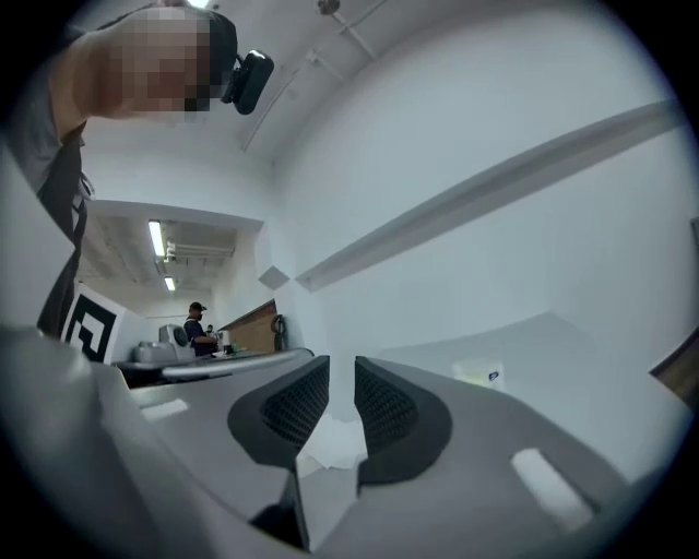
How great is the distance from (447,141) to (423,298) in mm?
897

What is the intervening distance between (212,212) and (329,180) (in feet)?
3.475

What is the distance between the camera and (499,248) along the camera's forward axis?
2.172 feet

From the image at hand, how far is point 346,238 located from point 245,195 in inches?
48.63

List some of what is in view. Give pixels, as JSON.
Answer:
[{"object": "white scrap", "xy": [333, 442]}]

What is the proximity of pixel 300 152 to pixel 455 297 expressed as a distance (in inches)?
75.38

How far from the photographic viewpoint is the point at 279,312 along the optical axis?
1589mm

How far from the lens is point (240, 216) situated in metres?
1.336

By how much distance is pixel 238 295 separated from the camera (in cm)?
273.2

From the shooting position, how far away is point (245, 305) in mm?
2511

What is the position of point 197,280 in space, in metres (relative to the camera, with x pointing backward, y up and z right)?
(-3.944, -0.060, -4.608)

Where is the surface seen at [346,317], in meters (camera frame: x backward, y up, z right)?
(-1.297, -0.314, -0.020)

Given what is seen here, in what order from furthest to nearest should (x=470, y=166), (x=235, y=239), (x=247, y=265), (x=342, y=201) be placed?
1. (x=235, y=239)
2. (x=247, y=265)
3. (x=342, y=201)
4. (x=470, y=166)

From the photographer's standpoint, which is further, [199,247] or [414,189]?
[199,247]

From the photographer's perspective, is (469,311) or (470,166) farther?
(469,311)

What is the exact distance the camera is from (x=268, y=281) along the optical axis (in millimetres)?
1554

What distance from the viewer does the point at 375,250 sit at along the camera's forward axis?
1.131 metres

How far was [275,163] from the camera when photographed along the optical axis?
180.5 cm
